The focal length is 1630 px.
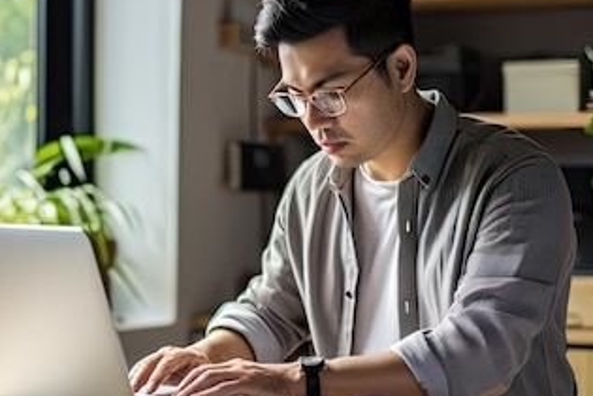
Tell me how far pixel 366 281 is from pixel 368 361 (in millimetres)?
549

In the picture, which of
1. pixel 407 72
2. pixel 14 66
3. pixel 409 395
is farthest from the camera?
pixel 14 66

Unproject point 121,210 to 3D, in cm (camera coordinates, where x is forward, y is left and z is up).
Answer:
(440, 47, -3)

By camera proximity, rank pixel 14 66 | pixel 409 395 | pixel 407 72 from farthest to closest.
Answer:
pixel 14 66 → pixel 407 72 → pixel 409 395

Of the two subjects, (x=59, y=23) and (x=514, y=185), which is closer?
(x=514, y=185)

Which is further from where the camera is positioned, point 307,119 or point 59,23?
point 59,23

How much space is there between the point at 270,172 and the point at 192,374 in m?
2.40

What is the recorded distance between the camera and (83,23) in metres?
4.45

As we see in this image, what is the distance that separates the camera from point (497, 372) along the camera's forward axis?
2475 mm

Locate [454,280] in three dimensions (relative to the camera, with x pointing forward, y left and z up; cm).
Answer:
(276, -26, -14)

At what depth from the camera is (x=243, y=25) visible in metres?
4.55

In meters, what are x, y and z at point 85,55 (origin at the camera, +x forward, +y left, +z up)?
(4.45, 0.58, 0.39)

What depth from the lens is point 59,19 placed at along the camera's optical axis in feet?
14.5

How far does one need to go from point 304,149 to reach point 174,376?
2.58 m

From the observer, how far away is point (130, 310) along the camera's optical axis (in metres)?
4.45

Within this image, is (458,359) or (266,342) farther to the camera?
(266,342)

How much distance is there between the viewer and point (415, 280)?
2.86 meters

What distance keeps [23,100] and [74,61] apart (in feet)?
0.68

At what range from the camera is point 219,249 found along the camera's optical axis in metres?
4.60

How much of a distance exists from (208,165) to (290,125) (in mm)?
385

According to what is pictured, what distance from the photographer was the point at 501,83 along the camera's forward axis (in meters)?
4.82

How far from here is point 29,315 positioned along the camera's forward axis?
2229 mm

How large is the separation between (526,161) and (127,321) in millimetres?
1855
